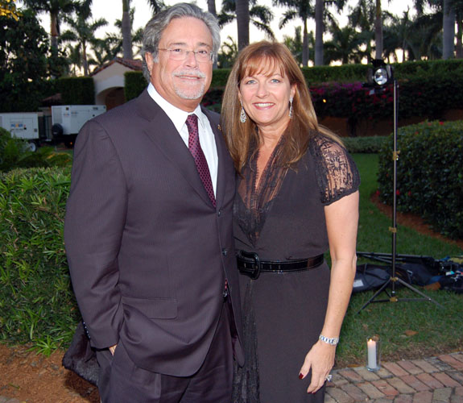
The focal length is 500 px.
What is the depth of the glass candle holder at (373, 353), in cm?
424.2
